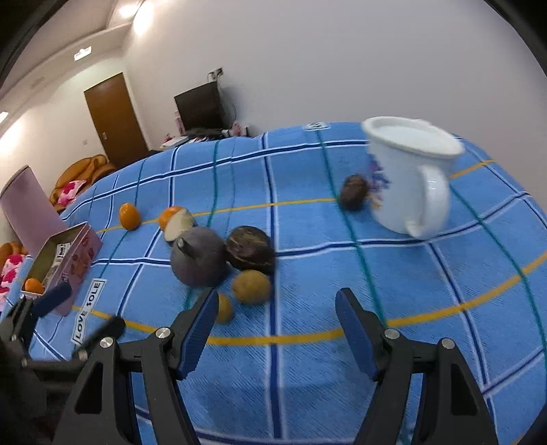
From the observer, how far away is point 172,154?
30.5cm

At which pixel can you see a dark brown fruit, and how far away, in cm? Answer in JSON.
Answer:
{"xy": [250, 253], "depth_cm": 16.2}

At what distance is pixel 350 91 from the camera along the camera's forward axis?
89.6 cm

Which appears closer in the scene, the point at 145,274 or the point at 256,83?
the point at 145,274

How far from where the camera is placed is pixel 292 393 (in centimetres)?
10.3

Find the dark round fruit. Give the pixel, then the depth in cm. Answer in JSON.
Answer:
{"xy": [355, 191], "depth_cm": 20.4}

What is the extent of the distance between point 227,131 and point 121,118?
3.328m

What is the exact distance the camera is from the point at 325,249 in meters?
0.186

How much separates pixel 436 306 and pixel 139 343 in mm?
193

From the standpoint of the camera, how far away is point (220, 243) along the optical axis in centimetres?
16.8

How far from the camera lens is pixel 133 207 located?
0.879ft

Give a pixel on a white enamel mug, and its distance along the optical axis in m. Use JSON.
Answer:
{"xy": [410, 178], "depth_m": 0.140}

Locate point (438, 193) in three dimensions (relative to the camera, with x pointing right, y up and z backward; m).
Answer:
(0.118, 0.030, -0.117)

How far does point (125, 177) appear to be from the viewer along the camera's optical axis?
0.319 meters

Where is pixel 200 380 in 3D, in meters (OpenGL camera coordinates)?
(-0.053, -0.101, -0.116)

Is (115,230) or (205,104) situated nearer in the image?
(115,230)

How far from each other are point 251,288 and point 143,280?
0.432 ft

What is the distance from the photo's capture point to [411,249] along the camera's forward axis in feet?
0.555

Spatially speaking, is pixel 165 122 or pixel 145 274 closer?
pixel 145 274

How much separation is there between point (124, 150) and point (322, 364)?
4.699m

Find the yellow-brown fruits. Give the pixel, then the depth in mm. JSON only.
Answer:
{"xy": [252, 287], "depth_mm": 148}
